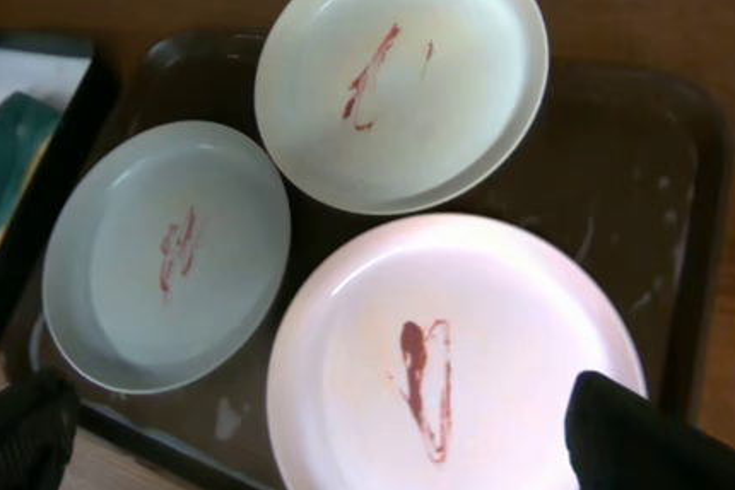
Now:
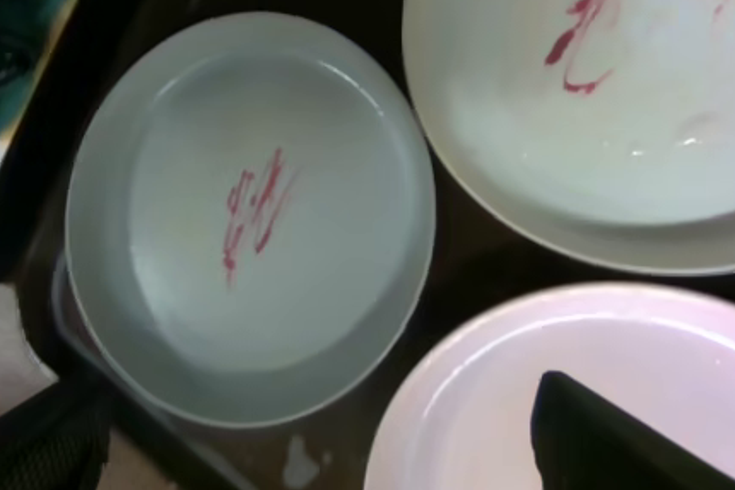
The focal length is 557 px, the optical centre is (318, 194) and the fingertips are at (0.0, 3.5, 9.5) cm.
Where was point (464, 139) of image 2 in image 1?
[306, 168]
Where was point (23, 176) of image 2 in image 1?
[7, 265]
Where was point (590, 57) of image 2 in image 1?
[366, 110]
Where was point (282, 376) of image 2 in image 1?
[208, 355]
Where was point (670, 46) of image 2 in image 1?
[404, 96]
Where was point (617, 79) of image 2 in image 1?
[382, 119]
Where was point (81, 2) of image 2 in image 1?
[55, 136]
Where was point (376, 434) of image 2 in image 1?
[271, 355]
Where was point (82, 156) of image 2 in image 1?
[56, 234]
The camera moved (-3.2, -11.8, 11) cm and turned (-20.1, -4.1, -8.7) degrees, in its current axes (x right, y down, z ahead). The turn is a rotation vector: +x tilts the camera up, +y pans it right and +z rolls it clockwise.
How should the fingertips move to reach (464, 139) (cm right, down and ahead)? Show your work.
In image 1: (306, 168)
Lens distortion: small
Without the rotation = (306, 168) rotated by (20.1, 4.1, 8.7) degrees = (367, -38)
Shift in y = -38 - 139 = -177 px
Pixels from centre = -38 - 194 = -232 px
Depth = (focal length * move down - pixels from centre * move ahead) / shift = (557 * (-11.8) - (-232) * 11) / (-177) = (-6572.6 - (-2552)) / (-177) = -4020.6 / (-177) = 22.7 cm
Right of the camera = (x - centre x) * depth / focal length = (464 - 318) * 22.7 / 557 = 6.0 cm
Down from the camera = (y - centre y) * depth / focal length = (139 - 194) * 22.7 / 557 = -2.2 cm
From the fingertips = (right, down, depth) - fingertips = (6.0, -2.2, 22.7) - (0.0, 3.5, 9.5) = (6.0, -5.7, 13.2) cm
Between the fingers? no
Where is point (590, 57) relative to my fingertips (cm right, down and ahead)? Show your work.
In image 1: (366, 110)
Lens distortion: small
Without the rotation = (366, 110) rotated by (20.1, 4.1, 8.7) degrees = (445, -99)
Shift in y = -99 - 57 = -156 px
Pixels from centre = -99 - 194 = -293 px
Depth = (focal length * move down - pixels from centre * move ahead) / shift = (557 * (-11.8) - (-293) * 11) / (-156) = (-6572.6 - (-3223)) / (-156) = -3349.6 / (-156) = 21.5 cm
Right of the camera = (x - centre x) * depth / focal length = (590 - 318) * 21.5 / 557 = 10.5 cm
Down from the camera = (y - centre y) * depth / focal length = (57 - 194) * 21.5 / 557 = -5.3 cm
From the fingertips = (right, down, depth) - fingertips = (10.5, -5.3, 21.5) - (0.0, 3.5, 9.5) = (10.5, -8.8, 12.0) cm
Between the fingers? no
